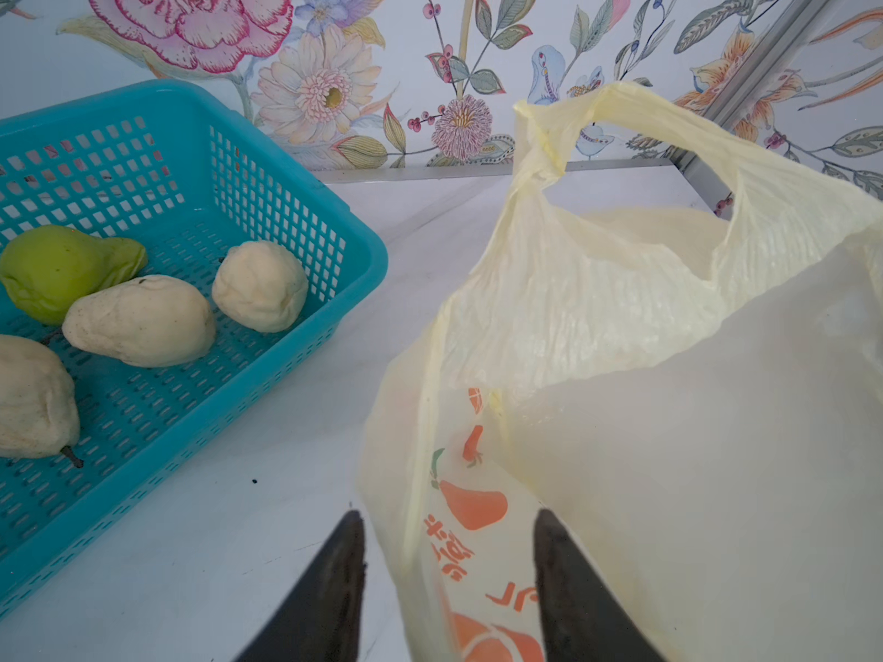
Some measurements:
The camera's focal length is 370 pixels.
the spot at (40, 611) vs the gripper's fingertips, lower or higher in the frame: Lower.
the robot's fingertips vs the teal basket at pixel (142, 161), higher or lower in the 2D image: Lower.
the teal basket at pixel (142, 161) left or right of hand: Left.
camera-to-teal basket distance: 323 millimeters.
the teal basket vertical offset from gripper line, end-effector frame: Up by 59 millimeters.
